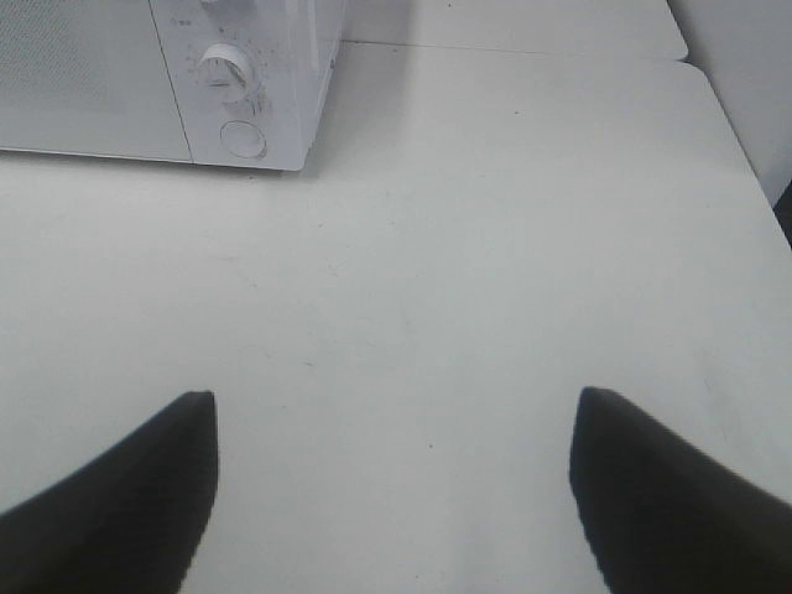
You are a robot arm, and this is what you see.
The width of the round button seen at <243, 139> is 3 cm.
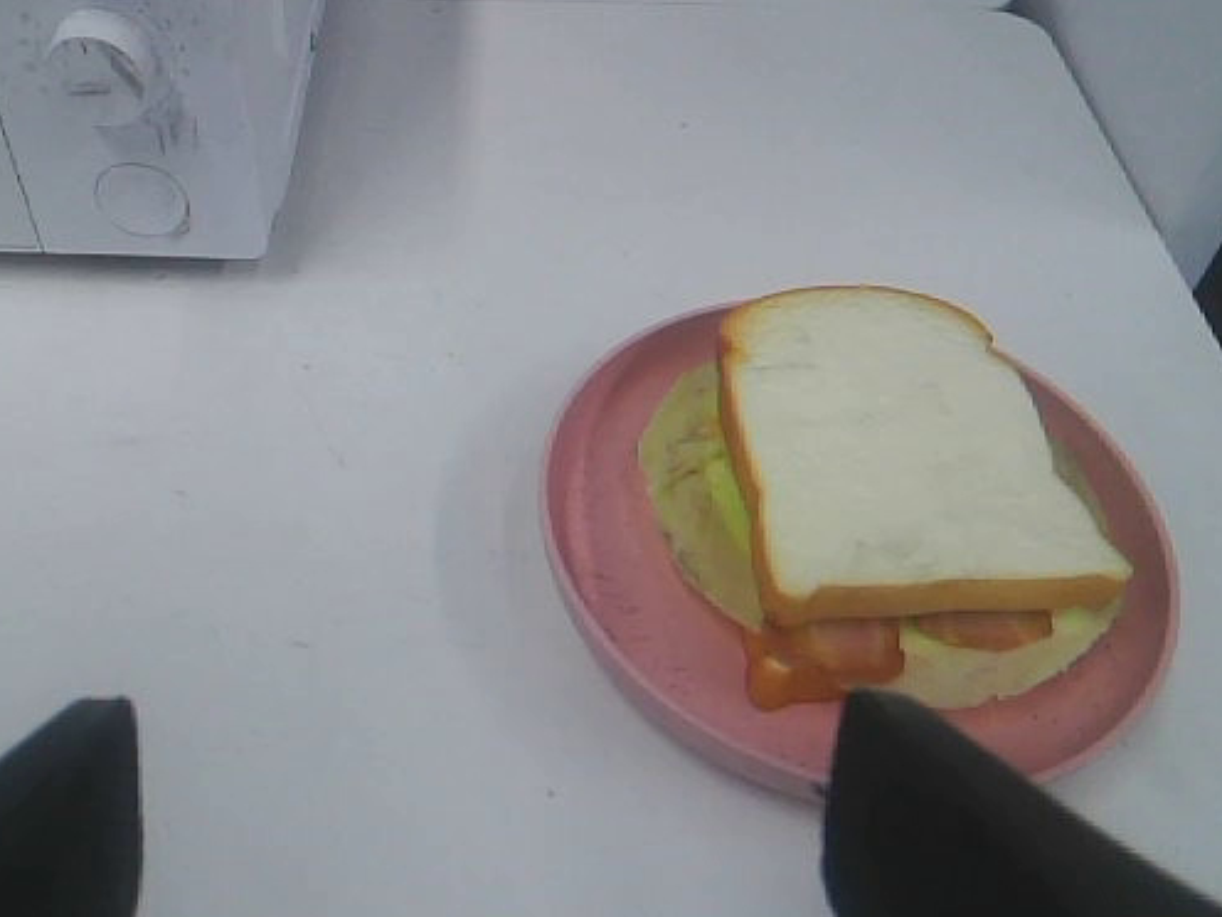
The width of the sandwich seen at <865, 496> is 13 cm.
